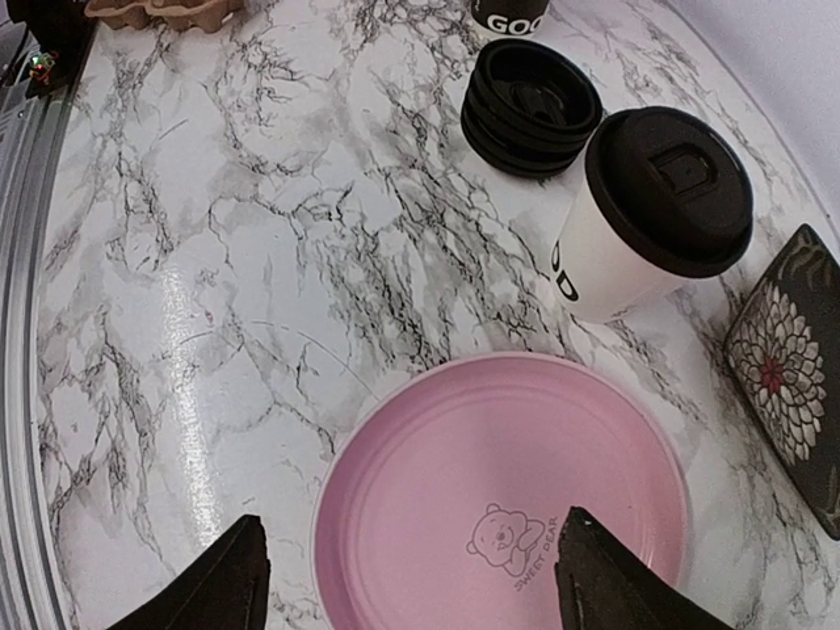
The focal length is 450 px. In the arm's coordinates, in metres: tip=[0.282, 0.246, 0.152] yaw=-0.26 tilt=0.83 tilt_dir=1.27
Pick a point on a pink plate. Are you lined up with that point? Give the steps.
Pink plate: at (505, 505)
Going straight down, the gripper lands at: (400, 509)
Gap right in the image ~ 0.057 m
Gap up in the image ~ 0.000 m
Image right, in the arm's axes = (cos(yaw), sin(yaw)) = (cos(-0.26), sin(-0.26)) = (0.966, -0.257)
Image up, in the arm's axes = (-sin(yaw), cos(yaw)) = (0.257, 0.966)
Move = gap right * image right + gap up * image up = 0.057 * (0.966, -0.257) + 0.000 * (0.257, 0.966) = (0.055, -0.015) m
Target = tip + move = (0.282, 0.246) + (0.055, -0.015) = (0.337, 0.231) m
Distance to move = sqrt(0.055**2 + (-0.015)**2) = 0.057 m
Lined up (within 0.02 m)? 0.057 >= 0.02, so no
